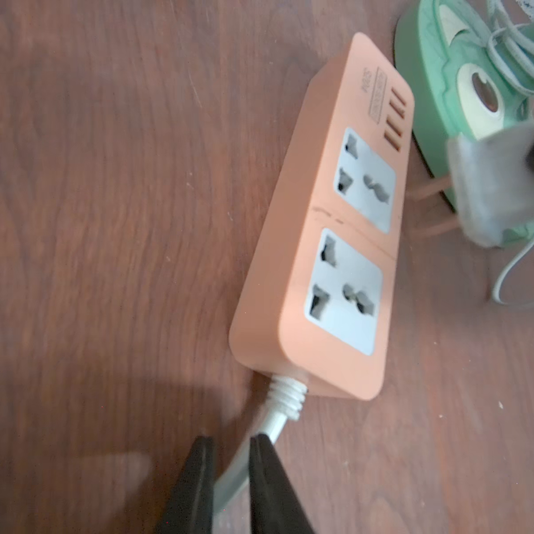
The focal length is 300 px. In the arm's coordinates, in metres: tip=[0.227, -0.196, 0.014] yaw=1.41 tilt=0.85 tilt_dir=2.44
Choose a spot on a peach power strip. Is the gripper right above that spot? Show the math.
Peach power strip: at (310, 321)
Spot straight below the gripper: (236, 439)
Error right in the picture ≈ 0.013 m
Error up in the picture ≈ 0.034 m
Picture right, in the arm's axes = (cos(yaw), sin(yaw)) = (cos(1.41), sin(1.41)) = (0.160, 0.987)
Picture up, in the arm's axes = (-sin(yaw), cos(yaw)) = (-0.987, 0.160)
Move = error right × picture right + error up × picture up = 0.013 × (0.160, 0.987) + 0.034 × (-0.987, 0.160) = (-0.031, 0.018) m
New position = tip + move = (0.227, -0.196) + (-0.031, 0.018) = (0.196, -0.178) m
Length of the move = √((-0.031)² + 0.018²) = 0.036 m
Lined up (within 0.02 m)? 0.036 ≥ 0.02, so no
